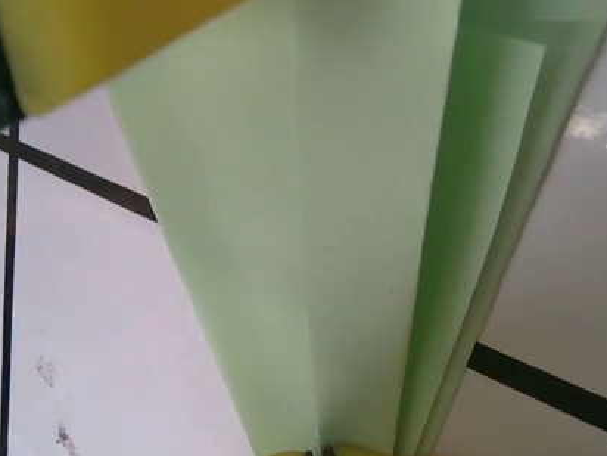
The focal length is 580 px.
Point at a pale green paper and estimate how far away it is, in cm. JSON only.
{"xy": [495, 70], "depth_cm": 6.7}
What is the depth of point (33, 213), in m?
0.130
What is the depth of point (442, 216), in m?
0.075
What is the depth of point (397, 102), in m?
0.075
